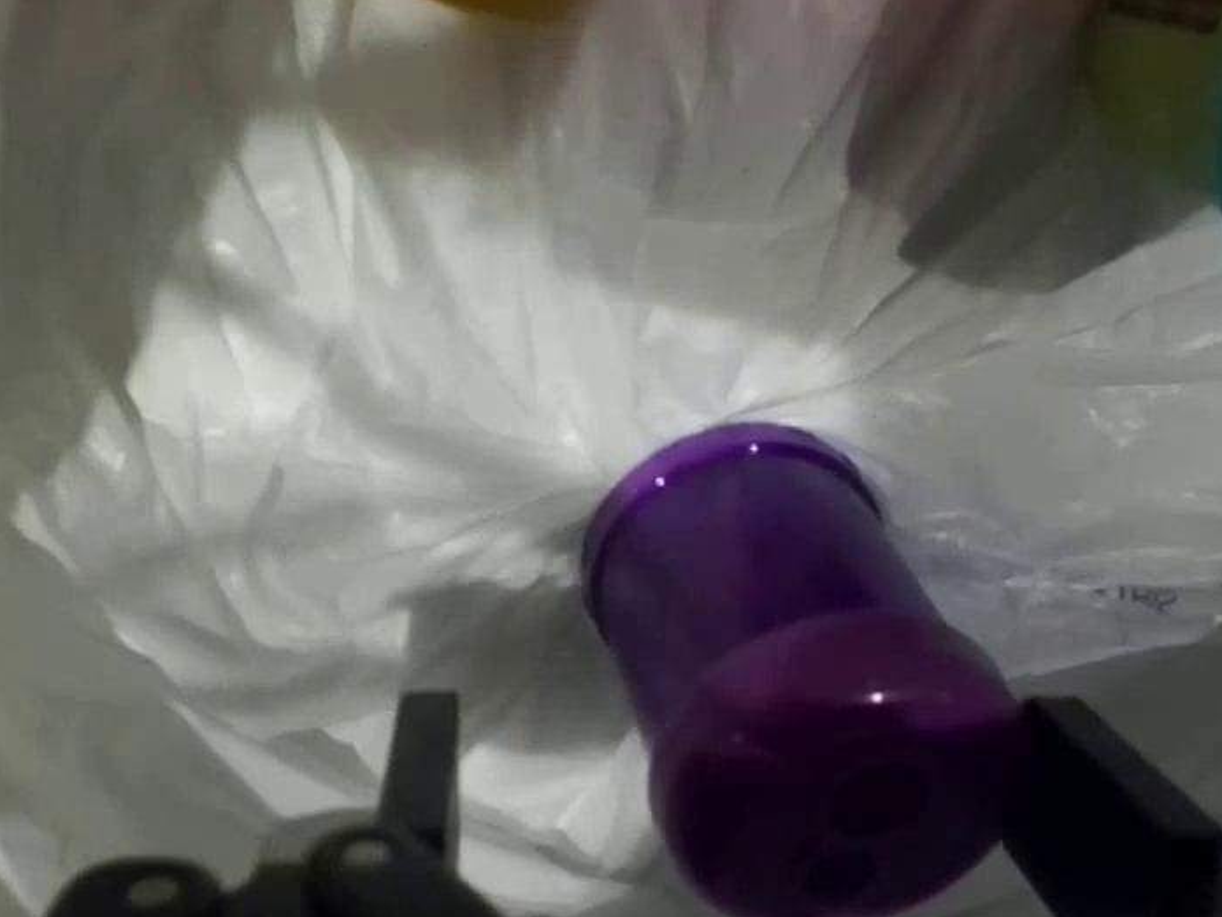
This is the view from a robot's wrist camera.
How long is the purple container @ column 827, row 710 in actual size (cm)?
7.2

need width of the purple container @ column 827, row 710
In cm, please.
4.1

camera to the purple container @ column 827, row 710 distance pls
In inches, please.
5.7

